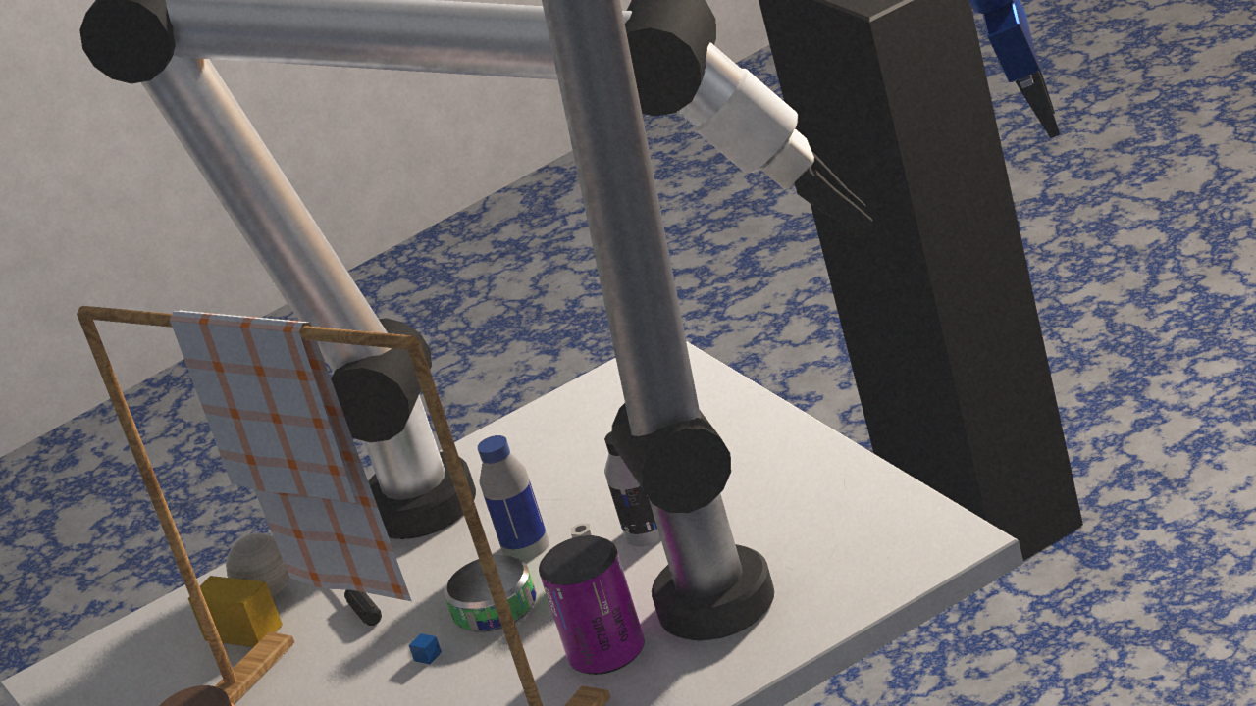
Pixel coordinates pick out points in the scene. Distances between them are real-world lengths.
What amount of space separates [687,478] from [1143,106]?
3.021 metres

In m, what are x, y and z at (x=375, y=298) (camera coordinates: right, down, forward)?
(-0.483, -0.104, 5.548)

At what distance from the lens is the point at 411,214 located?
5.727 metres

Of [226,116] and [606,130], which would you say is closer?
[606,130]

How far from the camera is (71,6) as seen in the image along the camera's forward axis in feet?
17.069

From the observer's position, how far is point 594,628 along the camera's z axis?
264.0 centimetres

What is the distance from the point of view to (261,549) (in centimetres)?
289.8

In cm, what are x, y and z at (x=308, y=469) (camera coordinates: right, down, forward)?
(-27.8, 10.1, 252.9)

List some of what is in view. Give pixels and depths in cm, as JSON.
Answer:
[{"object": "can", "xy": [476, 596], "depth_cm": 277.1}]

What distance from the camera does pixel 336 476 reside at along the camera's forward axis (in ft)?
8.245

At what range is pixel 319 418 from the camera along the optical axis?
2484 millimetres

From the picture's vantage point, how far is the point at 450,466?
2434mm

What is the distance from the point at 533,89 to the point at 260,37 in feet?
10.204

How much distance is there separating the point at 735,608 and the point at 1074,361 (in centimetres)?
215.4

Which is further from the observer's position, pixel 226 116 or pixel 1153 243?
pixel 1153 243

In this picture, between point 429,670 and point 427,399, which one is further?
point 429,670

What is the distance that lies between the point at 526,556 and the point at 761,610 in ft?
0.973

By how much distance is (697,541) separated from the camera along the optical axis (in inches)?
104.01
